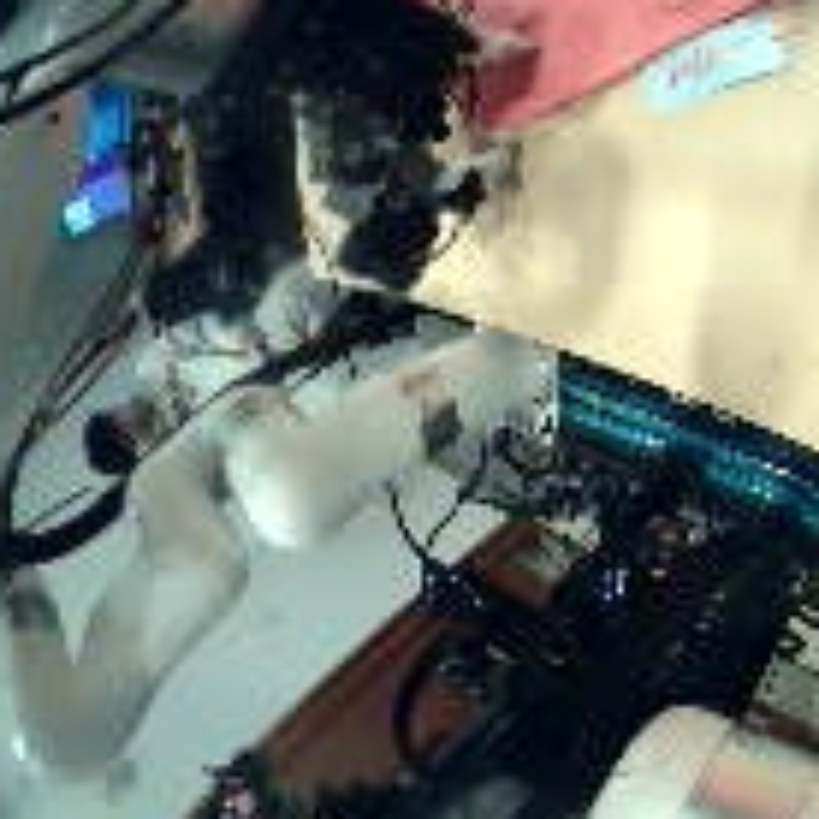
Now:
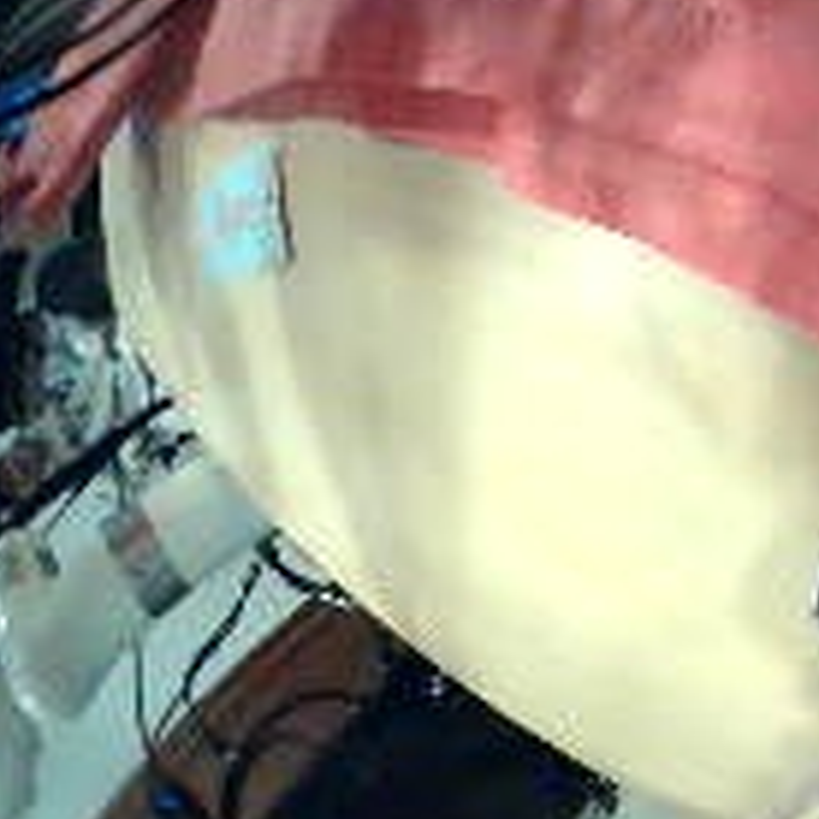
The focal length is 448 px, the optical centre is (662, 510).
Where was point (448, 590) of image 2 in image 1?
[804, 311]
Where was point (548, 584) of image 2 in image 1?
out of view
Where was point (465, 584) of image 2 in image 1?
out of view
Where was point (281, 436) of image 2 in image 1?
[665, 243]
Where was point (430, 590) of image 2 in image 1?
[785, 320]
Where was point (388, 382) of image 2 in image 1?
[810, 178]
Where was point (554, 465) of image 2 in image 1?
out of view
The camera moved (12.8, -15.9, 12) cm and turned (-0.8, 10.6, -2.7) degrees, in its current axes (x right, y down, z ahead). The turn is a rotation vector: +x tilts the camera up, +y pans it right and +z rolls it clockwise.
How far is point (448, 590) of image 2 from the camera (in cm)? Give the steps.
Same point in image 1: (804, 311)
Lens distortion: too large to triangulate
Depth by eye: about 15.9 cm
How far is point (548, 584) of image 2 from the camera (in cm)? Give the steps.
Same point in image 1: out of view, so can't triangulate
Depth by eye: about 12.6 cm
